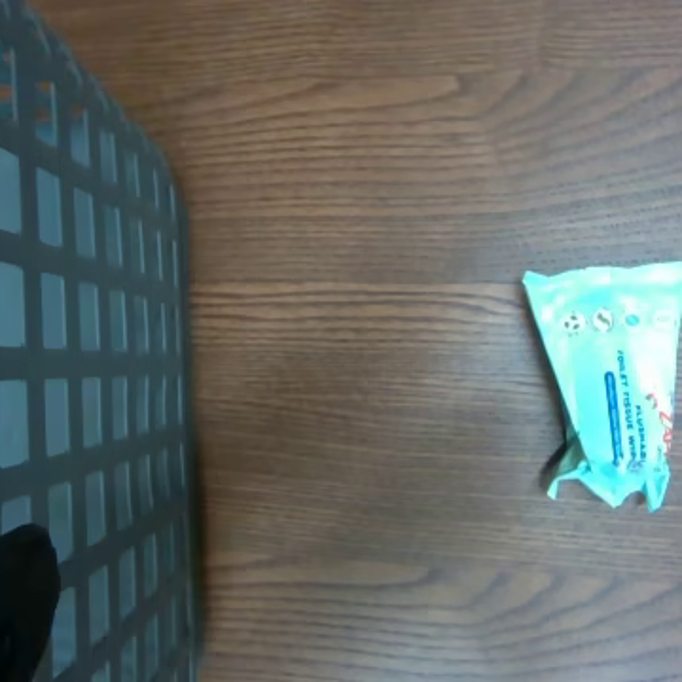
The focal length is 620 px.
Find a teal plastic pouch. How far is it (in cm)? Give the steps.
Location: (605, 309)
Opposite edges: (605, 268), (621, 501)
Apparent size = sqrt((621 - 605)^2 + (501 - 268)^2) = 234 px
Actual size ≈ 12.5 cm
Depth = focal length * actual size / apparent size = 620 * 12.5 / 234 = 33.1 cm
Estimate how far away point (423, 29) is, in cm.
36.3
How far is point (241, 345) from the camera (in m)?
0.374
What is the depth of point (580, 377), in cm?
31.8
